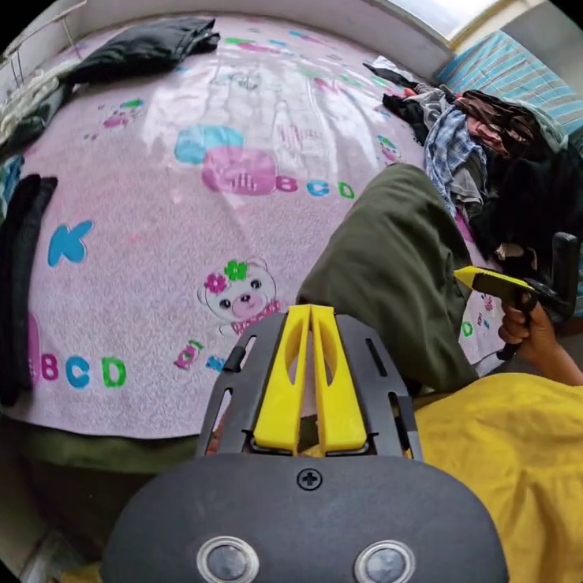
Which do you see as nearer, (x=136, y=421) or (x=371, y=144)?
(x=136, y=421)

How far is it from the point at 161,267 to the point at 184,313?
0.282ft

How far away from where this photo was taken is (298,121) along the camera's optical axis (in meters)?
0.517

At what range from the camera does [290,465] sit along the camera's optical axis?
4.6cm

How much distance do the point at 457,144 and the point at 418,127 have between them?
20.2 centimetres

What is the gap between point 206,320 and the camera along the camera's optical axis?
32.2 cm

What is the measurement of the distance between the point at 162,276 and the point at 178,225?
0.095m

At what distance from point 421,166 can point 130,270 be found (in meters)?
0.917

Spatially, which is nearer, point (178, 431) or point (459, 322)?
point (178, 431)

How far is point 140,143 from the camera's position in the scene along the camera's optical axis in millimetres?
367

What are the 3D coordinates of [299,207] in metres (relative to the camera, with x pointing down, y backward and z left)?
(-0.168, -0.429, -0.015)

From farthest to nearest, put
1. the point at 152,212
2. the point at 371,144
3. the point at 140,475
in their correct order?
the point at 371,144 > the point at 152,212 > the point at 140,475

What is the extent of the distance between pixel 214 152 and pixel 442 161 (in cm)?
77.2

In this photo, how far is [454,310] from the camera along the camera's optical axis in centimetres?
35.7

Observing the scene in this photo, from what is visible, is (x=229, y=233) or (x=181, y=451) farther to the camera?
(x=229, y=233)

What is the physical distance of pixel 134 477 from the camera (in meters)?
0.214

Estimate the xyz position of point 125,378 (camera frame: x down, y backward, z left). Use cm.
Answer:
(11.9, -25.3, 24.4)

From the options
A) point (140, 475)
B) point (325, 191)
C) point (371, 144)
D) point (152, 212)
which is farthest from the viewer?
point (371, 144)

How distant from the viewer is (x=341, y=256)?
0.961 ft

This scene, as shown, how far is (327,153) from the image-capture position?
503 mm

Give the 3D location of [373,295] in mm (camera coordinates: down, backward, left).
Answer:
(4, -279, -107)

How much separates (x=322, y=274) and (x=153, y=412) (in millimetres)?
308

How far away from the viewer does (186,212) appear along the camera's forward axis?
1.176ft
